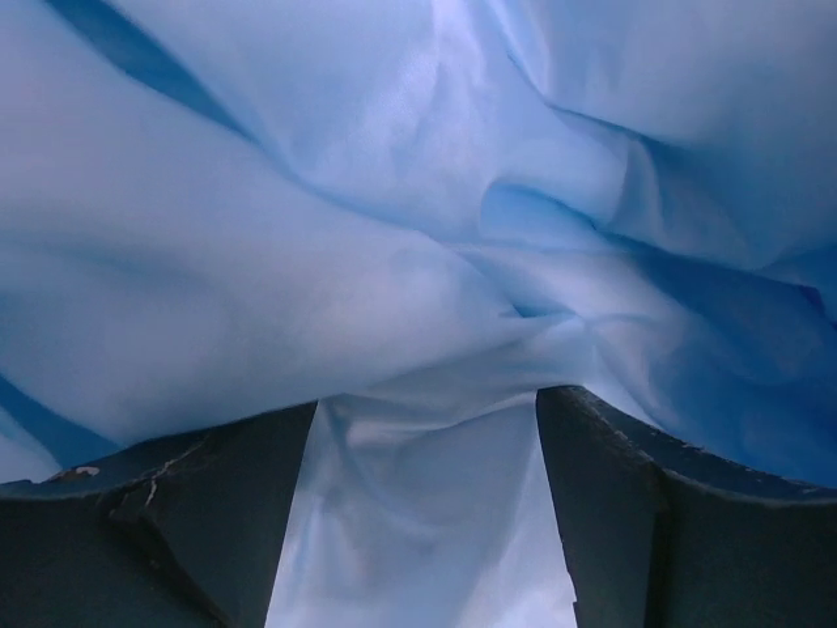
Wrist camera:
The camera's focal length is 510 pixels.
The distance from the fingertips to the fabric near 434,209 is 0.057 metres.
